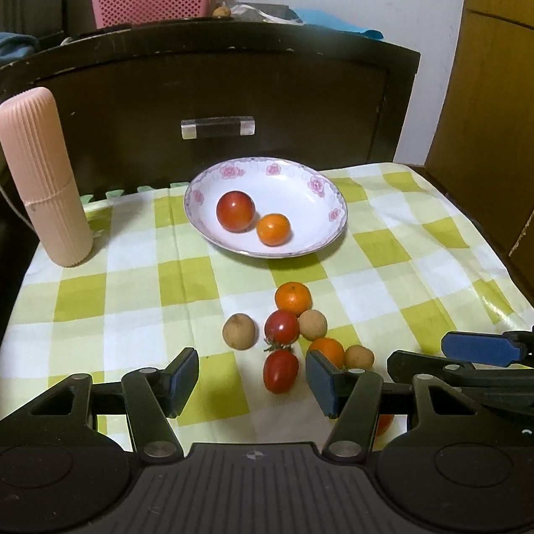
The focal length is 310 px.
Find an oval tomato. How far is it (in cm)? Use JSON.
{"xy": [280, 371], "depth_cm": 23.2}
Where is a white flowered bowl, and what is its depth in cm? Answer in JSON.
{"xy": [267, 167], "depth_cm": 40.5}
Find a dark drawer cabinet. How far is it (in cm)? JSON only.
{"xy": [217, 125], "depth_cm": 35.0}
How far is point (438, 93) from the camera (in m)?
0.73
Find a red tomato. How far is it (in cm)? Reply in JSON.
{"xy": [234, 210], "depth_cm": 32.4}
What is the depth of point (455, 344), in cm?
17.0
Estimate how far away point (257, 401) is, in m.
0.23
